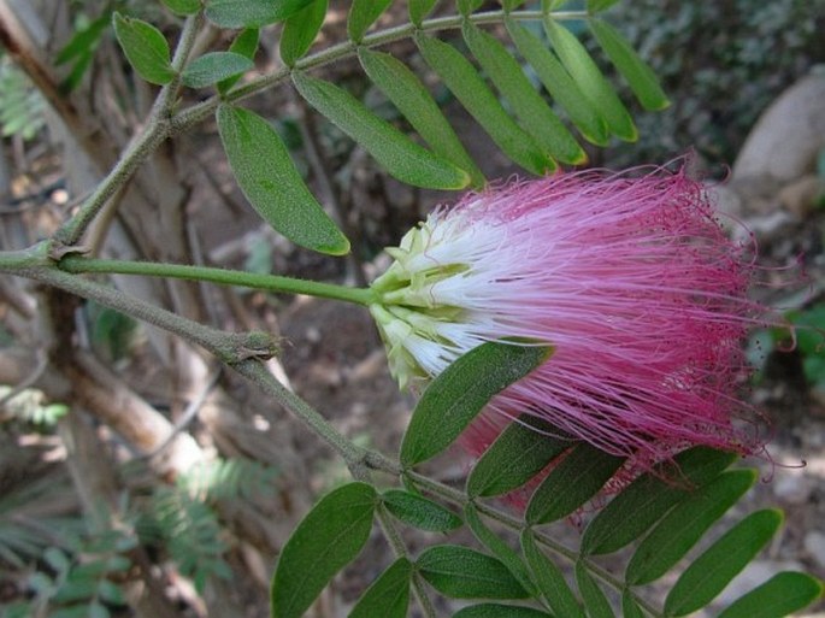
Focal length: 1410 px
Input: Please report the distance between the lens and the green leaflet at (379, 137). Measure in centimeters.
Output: 16.0
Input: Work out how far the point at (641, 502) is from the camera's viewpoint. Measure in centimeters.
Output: 16.0
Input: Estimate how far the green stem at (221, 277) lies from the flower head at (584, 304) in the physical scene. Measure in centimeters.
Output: 4.2
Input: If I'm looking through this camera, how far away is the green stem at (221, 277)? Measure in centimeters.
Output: 14.2
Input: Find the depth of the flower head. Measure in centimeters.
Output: 15.9
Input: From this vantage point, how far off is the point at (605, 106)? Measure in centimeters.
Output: 18.7
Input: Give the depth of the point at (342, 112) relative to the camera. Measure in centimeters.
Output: 16.2
